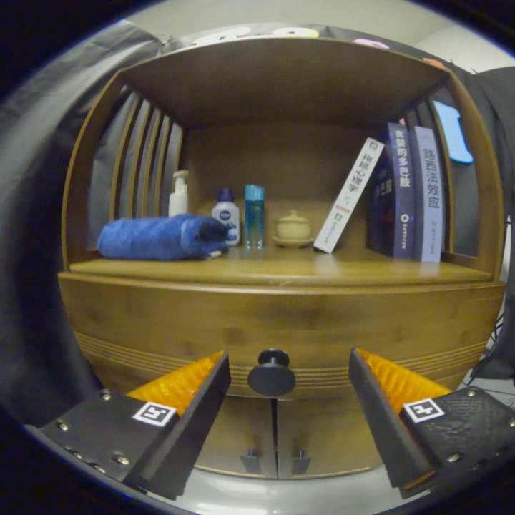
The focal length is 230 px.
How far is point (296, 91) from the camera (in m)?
0.333
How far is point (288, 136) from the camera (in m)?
0.493
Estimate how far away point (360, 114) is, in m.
0.419
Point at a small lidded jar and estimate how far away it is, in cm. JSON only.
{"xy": [292, 228], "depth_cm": 43.3}
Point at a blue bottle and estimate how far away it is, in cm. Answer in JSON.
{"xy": [254, 214], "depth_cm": 44.9}
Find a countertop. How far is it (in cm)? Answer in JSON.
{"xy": [286, 270], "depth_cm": 23.3}
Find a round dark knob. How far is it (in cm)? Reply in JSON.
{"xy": [272, 373], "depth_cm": 16.1}
